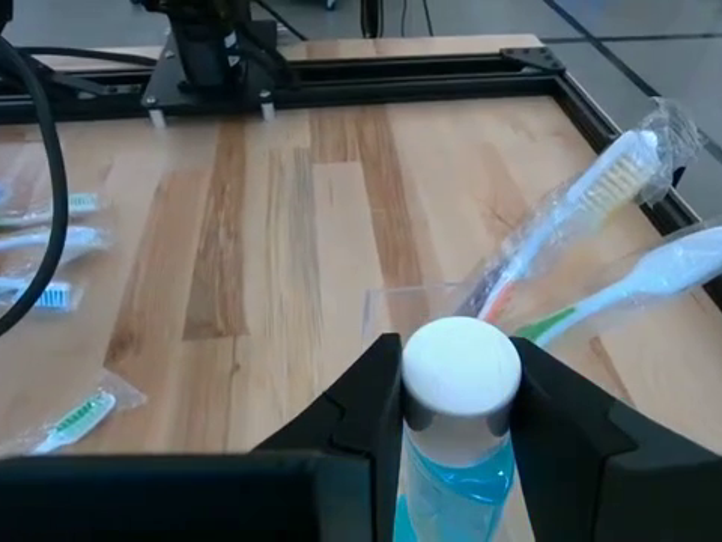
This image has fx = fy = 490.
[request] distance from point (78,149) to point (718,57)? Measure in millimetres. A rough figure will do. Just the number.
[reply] 3477
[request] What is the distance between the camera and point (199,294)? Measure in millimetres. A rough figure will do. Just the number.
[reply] 343
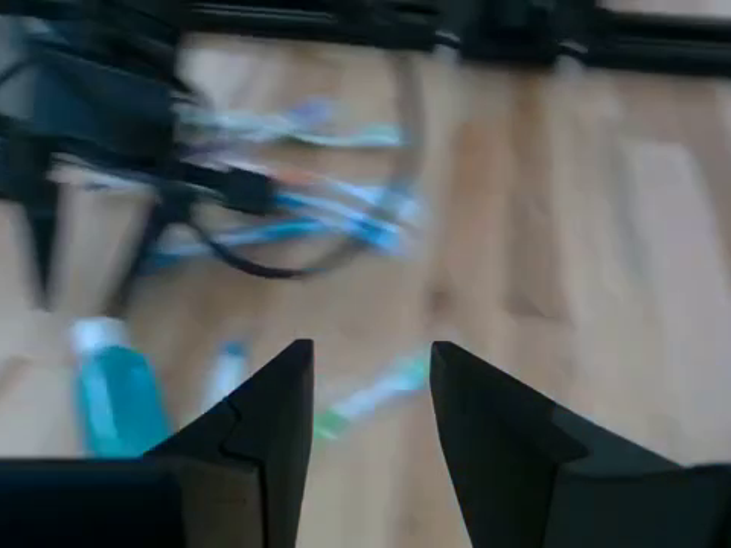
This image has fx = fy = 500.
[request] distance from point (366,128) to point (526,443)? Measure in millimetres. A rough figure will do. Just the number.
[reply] 360
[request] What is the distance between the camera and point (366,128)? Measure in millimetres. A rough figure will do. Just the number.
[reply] 398
